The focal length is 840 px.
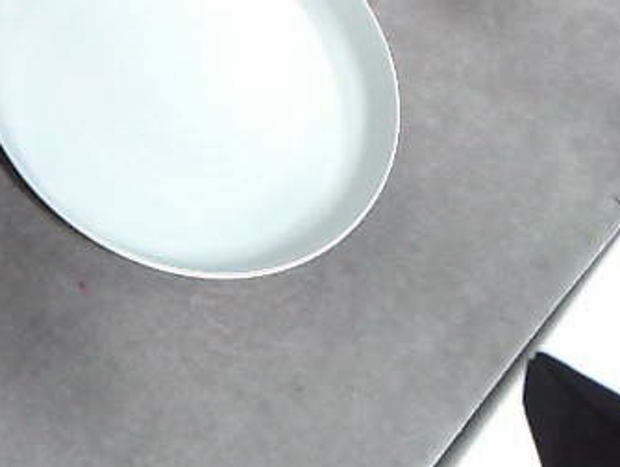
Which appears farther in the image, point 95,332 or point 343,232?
point 343,232

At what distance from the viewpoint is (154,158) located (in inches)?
13.44

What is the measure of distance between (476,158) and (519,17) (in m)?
0.097

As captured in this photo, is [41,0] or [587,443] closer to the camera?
[587,443]

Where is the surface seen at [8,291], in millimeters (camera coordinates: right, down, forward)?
(-111, 22, 303)

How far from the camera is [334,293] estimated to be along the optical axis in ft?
1.192

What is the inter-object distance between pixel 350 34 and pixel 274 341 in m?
0.152

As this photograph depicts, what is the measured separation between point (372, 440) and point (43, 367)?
135mm

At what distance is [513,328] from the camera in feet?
1.303

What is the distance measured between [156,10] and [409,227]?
151 millimetres

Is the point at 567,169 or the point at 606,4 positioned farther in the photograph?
the point at 606,4

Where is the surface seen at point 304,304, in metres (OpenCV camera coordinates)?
(-0.002, 0.030, 0.355)

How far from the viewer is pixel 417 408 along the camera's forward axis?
1.191ft

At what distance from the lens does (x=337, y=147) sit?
381mm

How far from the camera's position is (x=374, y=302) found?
370 millimetres

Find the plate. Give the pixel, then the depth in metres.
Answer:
(187,75), 0.361 metres

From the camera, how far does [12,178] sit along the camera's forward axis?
316 millimetres

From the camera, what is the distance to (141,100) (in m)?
0.347
